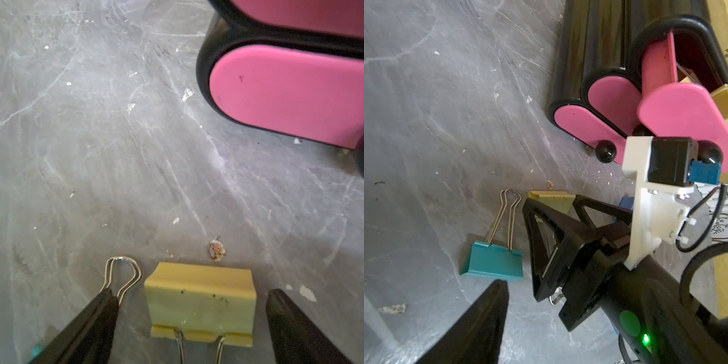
forward gap from fingertips along the gripper's pointing direction to the teal binder clip seen at (492, 258) = 2.7 inches
the teal binder clip seen at (492, 258) lateral position vs fingertips = 2.8 inches to the left
